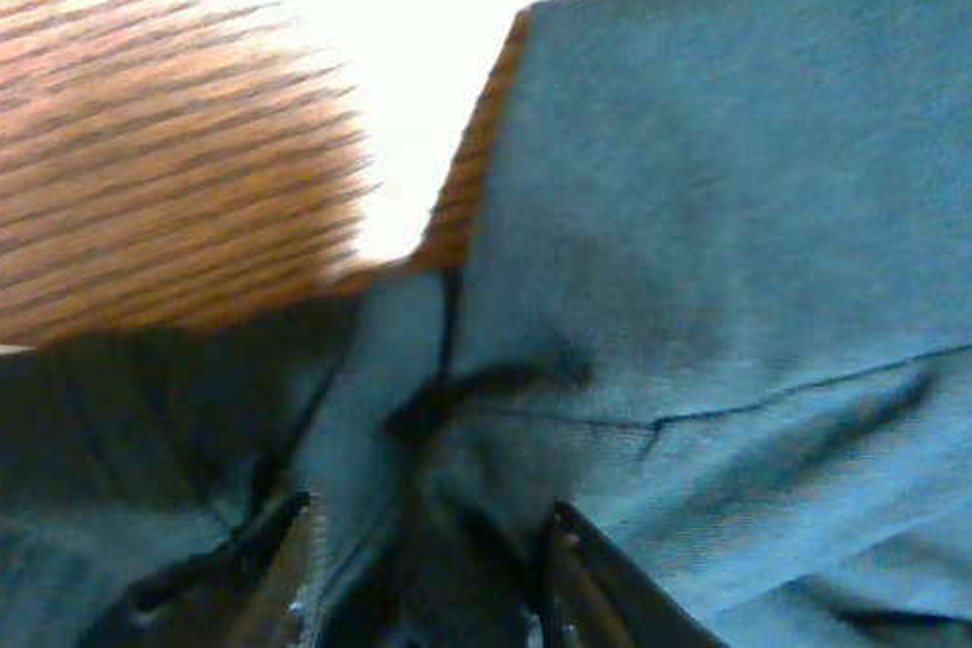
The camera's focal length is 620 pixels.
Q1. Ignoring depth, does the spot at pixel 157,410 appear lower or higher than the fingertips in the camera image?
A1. higher

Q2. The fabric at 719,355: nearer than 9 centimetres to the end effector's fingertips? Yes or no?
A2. yes

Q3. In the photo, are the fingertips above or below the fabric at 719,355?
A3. below

